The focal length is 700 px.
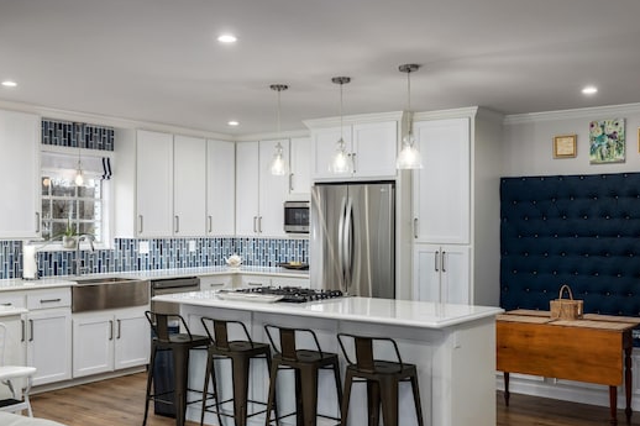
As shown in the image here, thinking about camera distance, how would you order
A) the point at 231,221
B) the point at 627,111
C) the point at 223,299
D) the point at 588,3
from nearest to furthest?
the point at 588,3 < the point at 223,299 < the point at 627,111 < the point at 231,221

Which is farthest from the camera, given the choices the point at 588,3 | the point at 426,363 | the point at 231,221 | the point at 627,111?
the point at 231,221

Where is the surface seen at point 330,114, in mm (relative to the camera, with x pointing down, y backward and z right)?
(-916, -6484, 97)

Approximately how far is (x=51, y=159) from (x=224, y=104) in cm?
191

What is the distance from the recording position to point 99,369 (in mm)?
6208

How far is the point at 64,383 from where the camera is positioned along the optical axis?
237 inches

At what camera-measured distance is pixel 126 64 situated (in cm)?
451

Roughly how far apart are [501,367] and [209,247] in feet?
13.1

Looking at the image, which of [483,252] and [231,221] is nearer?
[483,252]

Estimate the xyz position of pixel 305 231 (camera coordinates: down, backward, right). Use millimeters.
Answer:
(195, -7306, -149)

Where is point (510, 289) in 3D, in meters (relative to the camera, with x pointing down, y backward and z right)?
(0.71, -6.44, 1.77)

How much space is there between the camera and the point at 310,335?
447cm

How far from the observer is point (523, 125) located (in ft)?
21.4

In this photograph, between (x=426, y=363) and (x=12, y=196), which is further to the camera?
(x=12, y=196)

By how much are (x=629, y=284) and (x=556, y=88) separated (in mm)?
1822

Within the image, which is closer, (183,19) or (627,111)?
(183,19)

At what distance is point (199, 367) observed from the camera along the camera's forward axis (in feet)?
16.4

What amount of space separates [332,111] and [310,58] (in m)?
1.99

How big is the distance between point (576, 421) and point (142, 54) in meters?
3.93

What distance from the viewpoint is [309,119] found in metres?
6.79

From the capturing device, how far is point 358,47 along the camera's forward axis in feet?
13.4

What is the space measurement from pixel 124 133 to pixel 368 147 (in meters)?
2.50

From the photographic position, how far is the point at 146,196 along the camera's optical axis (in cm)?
703
